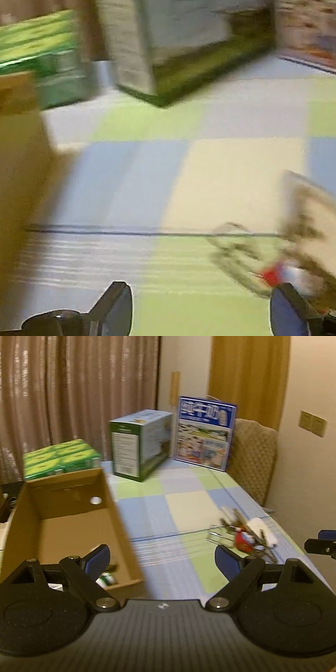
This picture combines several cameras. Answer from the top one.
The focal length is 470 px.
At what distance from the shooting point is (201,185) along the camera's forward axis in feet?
1.764

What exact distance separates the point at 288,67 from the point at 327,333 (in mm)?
706

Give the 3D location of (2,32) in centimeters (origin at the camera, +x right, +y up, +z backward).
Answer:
(-31.7, 25.6, -84.6)

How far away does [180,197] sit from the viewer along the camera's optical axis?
52.6 centimetres

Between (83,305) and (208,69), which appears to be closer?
(83,305)

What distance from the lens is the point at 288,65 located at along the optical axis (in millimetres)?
761

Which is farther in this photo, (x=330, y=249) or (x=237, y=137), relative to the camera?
(x=237, y=137)

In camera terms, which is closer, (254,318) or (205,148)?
(254,318)

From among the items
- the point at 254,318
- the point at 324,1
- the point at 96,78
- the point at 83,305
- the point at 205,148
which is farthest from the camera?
the point at 96,78

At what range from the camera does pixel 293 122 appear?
0.617 m

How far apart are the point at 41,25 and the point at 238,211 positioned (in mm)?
553

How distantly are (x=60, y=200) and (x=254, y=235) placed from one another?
236 mm

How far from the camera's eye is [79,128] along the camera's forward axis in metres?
0.694

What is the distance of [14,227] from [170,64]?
0.331 m

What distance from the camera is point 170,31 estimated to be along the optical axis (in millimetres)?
654

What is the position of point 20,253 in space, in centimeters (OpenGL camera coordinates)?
(-15.9, -9.0, -48.8)

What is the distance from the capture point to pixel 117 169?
591mm

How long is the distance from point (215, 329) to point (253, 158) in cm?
24.5

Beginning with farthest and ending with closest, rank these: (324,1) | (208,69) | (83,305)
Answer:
1. (208,69)
2. (324,1)
3. (83,305)

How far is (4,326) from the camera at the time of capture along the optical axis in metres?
0.407

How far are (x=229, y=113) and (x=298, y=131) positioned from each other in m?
0.108

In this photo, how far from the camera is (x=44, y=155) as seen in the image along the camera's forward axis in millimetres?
588

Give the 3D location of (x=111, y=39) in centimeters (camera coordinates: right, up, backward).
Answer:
(-8.8, 19.7, -71.0)
